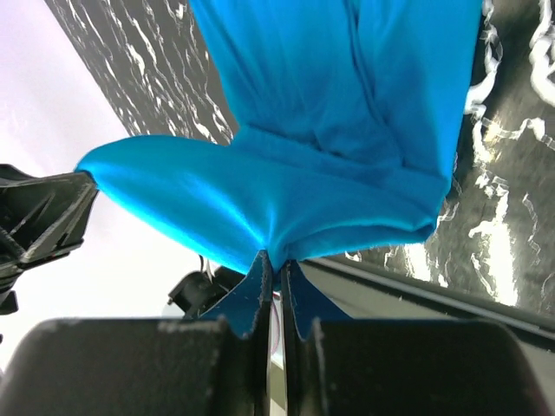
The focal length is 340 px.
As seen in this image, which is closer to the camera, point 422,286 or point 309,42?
point 309,42

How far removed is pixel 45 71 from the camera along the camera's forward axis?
63.3cm

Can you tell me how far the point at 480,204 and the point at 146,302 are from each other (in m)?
0.80

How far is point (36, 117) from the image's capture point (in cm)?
63.7

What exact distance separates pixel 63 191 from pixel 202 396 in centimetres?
29.2

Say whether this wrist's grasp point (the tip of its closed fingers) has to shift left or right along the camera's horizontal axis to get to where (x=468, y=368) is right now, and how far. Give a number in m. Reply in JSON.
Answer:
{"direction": "right", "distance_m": 0.019}

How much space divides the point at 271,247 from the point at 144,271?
766mm

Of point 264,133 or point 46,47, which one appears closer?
point 264,133

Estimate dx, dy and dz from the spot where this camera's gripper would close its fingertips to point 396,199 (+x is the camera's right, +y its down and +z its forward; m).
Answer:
(0.076, -0.027, 0.067)

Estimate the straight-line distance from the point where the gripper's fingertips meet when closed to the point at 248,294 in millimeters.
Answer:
56

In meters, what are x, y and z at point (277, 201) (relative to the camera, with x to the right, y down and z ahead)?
(-0.001, -0.005, 0.165)

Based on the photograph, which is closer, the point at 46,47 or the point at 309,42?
the point at 309,42

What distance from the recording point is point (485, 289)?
0.29 m

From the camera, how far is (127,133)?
70.4 centimetres

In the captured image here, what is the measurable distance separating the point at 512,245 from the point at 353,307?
0.843ft

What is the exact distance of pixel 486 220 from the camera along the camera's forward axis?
0.25 meters

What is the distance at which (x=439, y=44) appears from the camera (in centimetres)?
18.8

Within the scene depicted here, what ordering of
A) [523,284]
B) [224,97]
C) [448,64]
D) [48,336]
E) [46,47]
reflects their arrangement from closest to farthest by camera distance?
[48,336], [448,64], [523,284], [224,97], [46,47]

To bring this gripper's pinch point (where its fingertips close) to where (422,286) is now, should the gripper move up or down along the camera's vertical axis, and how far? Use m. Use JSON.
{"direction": "down", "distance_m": 0.057}

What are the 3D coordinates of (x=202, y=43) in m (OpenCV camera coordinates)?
(-0.082, -0.175, 0.351)

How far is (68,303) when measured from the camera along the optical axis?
0.73 meters

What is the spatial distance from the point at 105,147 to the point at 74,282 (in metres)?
0.59

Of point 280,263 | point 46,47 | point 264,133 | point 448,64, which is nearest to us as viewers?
point 280,263

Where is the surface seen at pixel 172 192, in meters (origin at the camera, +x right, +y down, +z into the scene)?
(-0.068, -0.012, 0.212)

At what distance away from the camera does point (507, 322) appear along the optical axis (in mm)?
294

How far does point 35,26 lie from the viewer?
61.4cm

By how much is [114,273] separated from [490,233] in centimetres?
76.3
